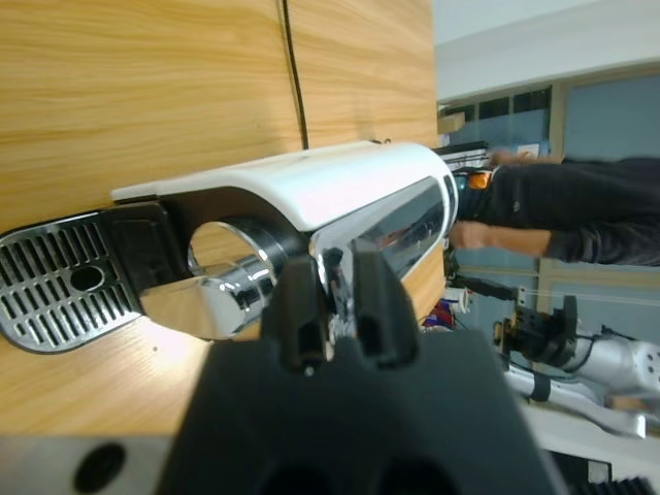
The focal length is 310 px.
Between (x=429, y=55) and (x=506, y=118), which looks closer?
(x=429, y=55)

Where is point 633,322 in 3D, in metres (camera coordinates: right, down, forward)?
(2.393, 0.442, 2.419)

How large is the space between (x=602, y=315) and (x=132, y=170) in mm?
3318

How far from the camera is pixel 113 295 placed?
22.8 centimetres

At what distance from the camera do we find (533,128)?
2463mm

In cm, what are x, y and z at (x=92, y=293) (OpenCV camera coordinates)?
(-17.4, 1.8, 21.7)

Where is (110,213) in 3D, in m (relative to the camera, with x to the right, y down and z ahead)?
(-0.154, -0.036, 0.207)

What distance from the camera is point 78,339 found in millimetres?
211

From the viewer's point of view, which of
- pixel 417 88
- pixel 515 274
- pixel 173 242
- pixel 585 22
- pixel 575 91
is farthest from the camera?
pixel 515 274

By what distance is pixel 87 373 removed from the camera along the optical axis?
0.237 meters

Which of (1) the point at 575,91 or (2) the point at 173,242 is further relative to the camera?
(1) the point at 575,91

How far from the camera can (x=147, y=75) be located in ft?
0.843

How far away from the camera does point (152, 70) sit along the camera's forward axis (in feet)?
0.850

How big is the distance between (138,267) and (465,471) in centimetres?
23.3

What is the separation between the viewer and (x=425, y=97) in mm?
813

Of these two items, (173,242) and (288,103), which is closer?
(173,242)

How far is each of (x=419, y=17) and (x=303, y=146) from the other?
0.594 m

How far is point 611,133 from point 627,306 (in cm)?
136.1

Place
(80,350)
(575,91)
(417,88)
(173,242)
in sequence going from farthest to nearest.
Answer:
1. (575,91)
2. (417,88)
3. (80,350)
4. (173,242)

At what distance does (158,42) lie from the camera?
26.1 centimetres

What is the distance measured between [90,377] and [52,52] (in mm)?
240

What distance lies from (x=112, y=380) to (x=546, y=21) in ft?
8.783

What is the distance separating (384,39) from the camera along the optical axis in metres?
0.599
